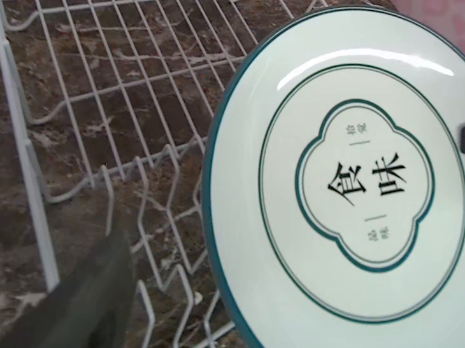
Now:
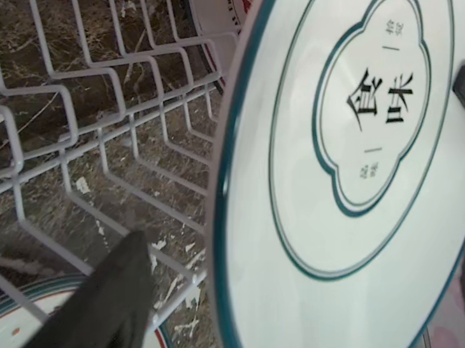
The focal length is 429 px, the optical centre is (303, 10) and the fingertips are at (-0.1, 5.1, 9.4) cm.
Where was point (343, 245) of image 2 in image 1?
[383, 295]
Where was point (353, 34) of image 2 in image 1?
[314, 145]
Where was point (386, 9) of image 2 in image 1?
[341, 120]
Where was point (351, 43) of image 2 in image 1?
[315, 151]
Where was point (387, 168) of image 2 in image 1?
[403, 229]
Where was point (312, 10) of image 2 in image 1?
[268, 145]
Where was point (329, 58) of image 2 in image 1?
[297, 166]
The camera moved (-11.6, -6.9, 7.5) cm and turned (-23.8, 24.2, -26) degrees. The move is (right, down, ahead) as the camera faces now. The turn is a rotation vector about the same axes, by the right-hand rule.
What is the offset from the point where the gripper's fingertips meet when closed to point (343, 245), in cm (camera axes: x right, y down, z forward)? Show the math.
Same point in image 1: (383, 295)
Lens distortion: small
With the camera's turn undone = (383, 295) rotated by (23.8, -24.2, 26) degrees = (121, 63)
Parallax in x = 121 - 343 = -222 px
Pixels from centre = 121 - 303 = -182 px
Depth = (focal length * move right - pixels from centre * move ahead) / parallax = (429 * (-11.6) - (-182) * 7.5) / (-222) = (-4976.4 - (-1365)) / (-222) = -3611.4 / (-222) = 16.3 cm
Right of the camera ~ 1.5 cm
Down from the camera ~ 8.4 cm
Offset = (right, down, depth) - fingertips = (1.5, 8.4, 16.3) - (-0.1, 5.1, 9.4) = (1.6, 3.3, 6.9) cm
Between the fingers? no
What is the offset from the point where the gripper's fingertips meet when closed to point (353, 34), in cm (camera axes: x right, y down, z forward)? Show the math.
Same point in image 1: (314, 145)
Lens distortion: small
With the camera's turn undone = (314, 145) rotated by (23.8, -24.2, 26) degrees = (106, -83)
Parallax in x = 106 - 353 = -247 px
Pixels from centre = 106 - 303 = -197 px
Depth = (focal length * move right - pixels from centre * move ahead) / parallax = (429 * (-11.6) - (-197) * 7.5) / (-247) = (-4976.4 - (-1477.5)) / (-247) = -3498.9 / (-247) = 14.2 cm
Right of the camera = (x - centre x) * depth / focal length = (353 - 303) * 14.2 / 429 = 1.7 cm
Down from the camera = (y - centre y) * depth / focal length = (34 - 10) * 14.2 / 429 = 0.8 cm
Offset = (right, down, depth) - fingertips = (1.7, 0.8, 14.2) - (-0.1, 5.1, 9.4) = (1.8, -4.3, 4.8) cm
Between the fingers? no
